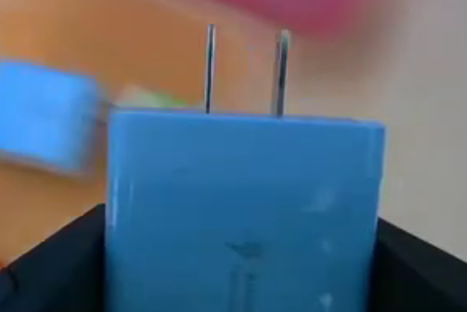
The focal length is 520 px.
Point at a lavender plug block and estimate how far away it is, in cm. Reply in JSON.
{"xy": [240, 264], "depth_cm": 8.4}
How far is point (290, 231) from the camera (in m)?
0.08
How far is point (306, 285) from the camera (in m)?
0.08
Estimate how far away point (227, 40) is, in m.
0.30
